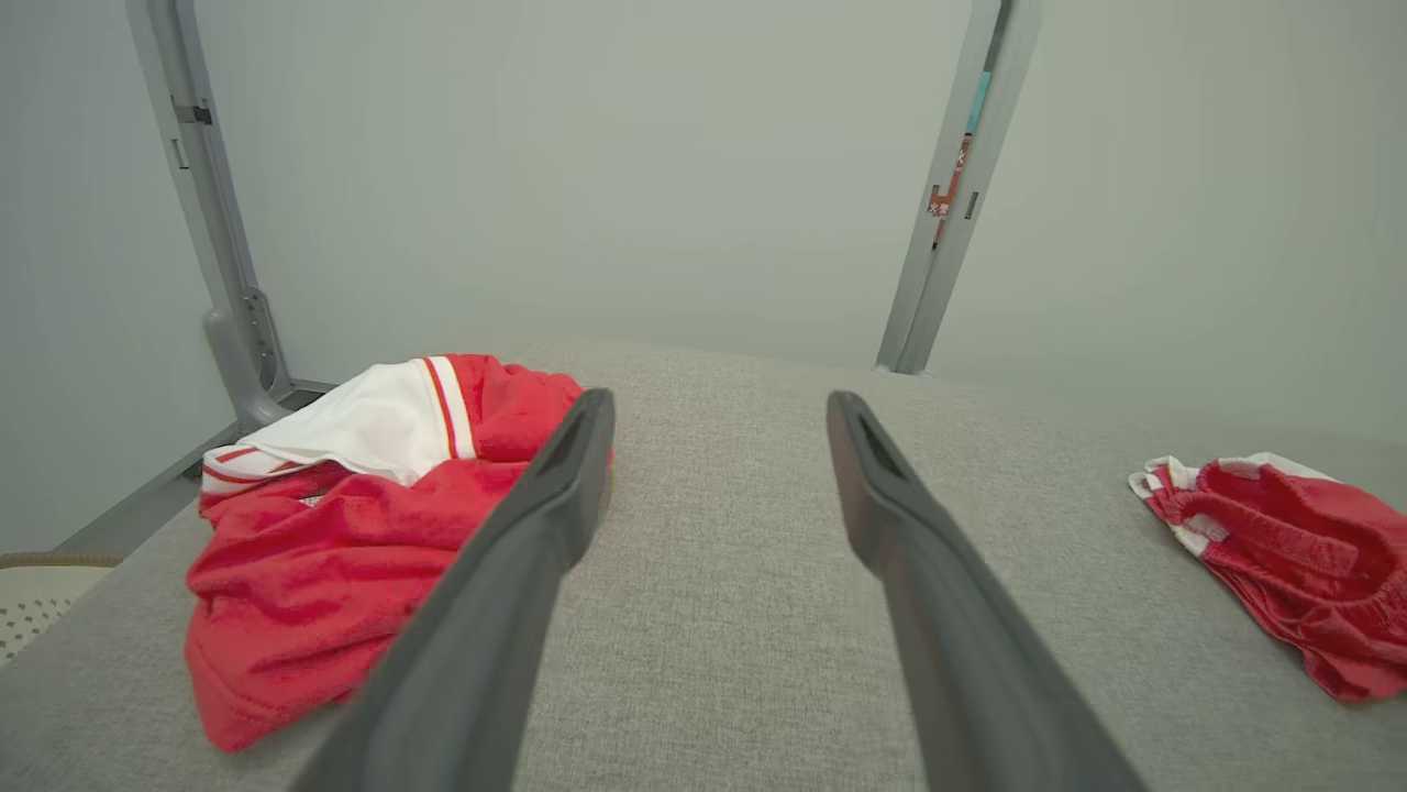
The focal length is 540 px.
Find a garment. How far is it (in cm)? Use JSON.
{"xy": [349, 496], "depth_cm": 23.2}
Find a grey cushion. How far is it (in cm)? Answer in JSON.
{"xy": [720, 683], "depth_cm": 21.0}
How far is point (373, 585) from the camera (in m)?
0.204
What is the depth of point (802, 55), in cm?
62.3
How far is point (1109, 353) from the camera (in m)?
0.760
